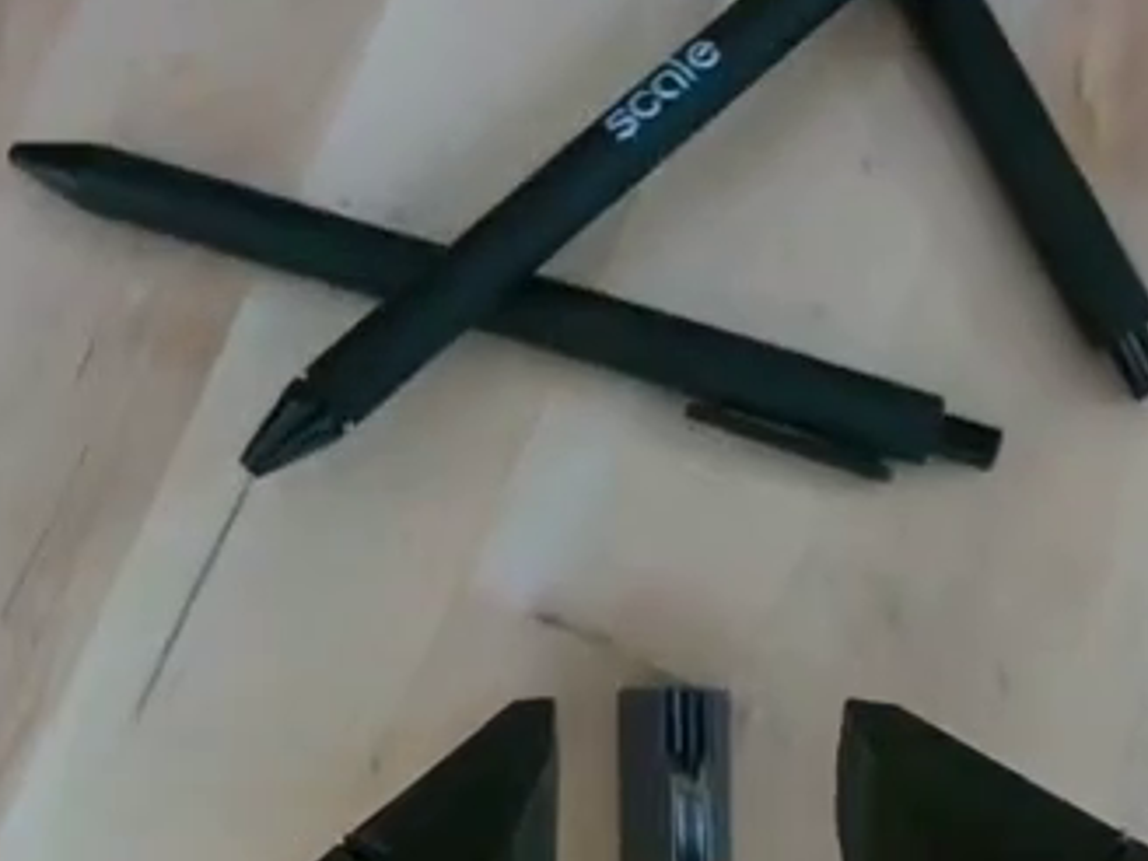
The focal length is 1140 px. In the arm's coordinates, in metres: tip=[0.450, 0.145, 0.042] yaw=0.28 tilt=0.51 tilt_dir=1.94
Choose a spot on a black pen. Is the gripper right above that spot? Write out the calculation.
Black pen: at (820, 411)
Spot straight below the gripper: (708, 749)
Gap right in the image: about 0.016 m
Gap up in the image: about 0.045 m
Image right, in the arm's axes = (cos(yaw), sin(yaw)) = (cos(0.28), sin(0.28)) = (0.961, 0.276)
Image up, in the arm's axes = (-sin(yaw), cos(yaw)) = (-0.276, 0.961)
Move = gap right * image right + gap up * image up = 0.016 * (0.961, 0.276) + 0.045 * (-0.276, 0.961) = (0.003, 0.048) m
Goal = tip + move = (0.450, 0.145) + (0.003, 0.048) = (0.453, 0.193) m
Distance to move = sqrt(0.003^2 + 0.048^2) = 0.048 m
Lined up (within 0.02 m)? 0.048 >= 0.02, so no
